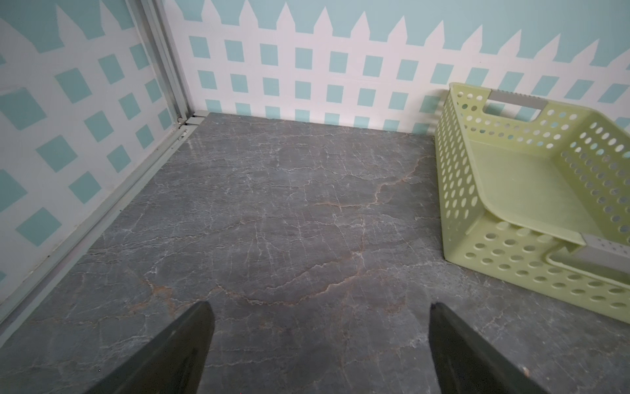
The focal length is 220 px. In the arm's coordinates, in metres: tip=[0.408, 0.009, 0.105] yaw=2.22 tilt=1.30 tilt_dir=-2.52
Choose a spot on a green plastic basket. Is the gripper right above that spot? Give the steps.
Green plastic basket: at (535, 181)
Going straight down, the gripper lands at: (307, 371)
Gap right in the picture ≈ 0.341 m
Gap up in the picture ≈ 0.217 m
Picture right, in the arm's axes = (cos(yaw), sin(yaw)) = (cos(2.22), sin(2.22)) = (-0.605, 0.797)
Picture up, in the arm's axes = (-sin(yaw), cos(yaw)) = (-0.797, -0.605)
Move = gap right * picture right + gap up * picture up = 0.341 * (-0.605, 0.797) + 0.217 * (-0.797, -0.605) = (-0.379, 0.140) m
Goal = tip + move = (0.408, 0.009) + (-0.379, 0.140) = (0.029, 0.149) m
Distance to move = sqrt((-0.379)^2 + 0.140^2) = 0.404 m
Lined up (within 0.02 m)? 0.404 >= 0.02, so no
